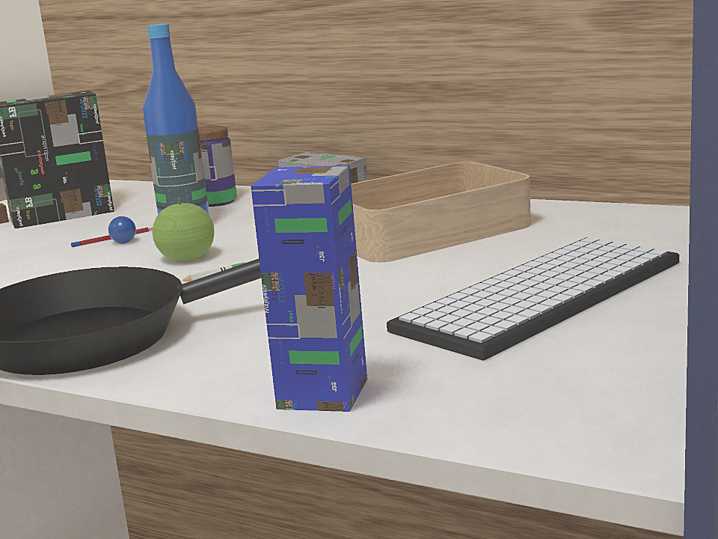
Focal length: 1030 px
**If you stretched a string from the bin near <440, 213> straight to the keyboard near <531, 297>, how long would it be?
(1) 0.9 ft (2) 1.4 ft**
(1)

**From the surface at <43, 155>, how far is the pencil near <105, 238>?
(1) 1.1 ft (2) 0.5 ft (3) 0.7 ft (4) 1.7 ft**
(3)

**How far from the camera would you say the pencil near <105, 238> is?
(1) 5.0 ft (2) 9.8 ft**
(1)

